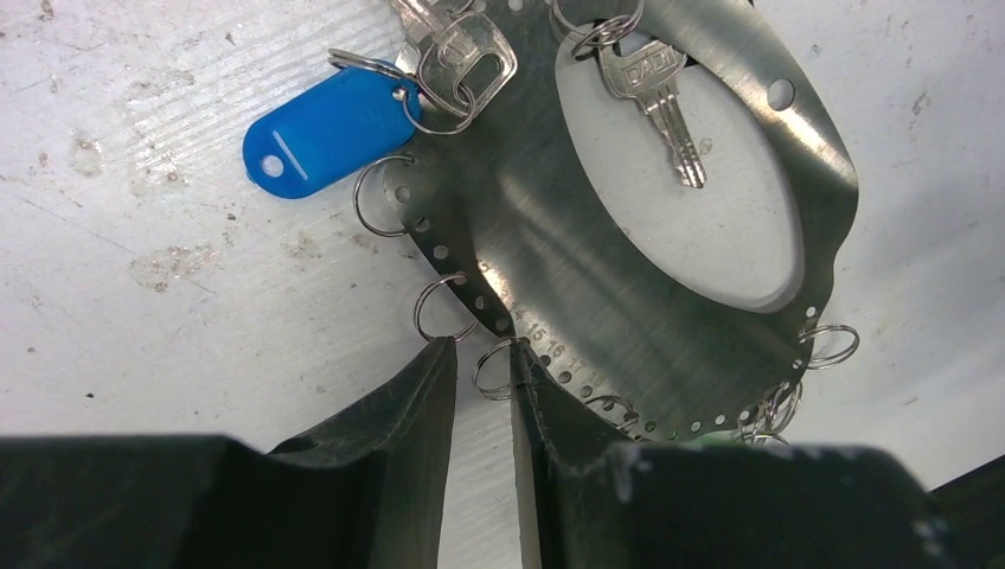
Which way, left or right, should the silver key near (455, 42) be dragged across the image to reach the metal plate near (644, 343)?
Right.
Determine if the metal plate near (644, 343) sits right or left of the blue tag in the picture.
Right.
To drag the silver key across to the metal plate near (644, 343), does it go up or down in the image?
Down.
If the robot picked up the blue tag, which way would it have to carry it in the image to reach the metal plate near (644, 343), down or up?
Down.
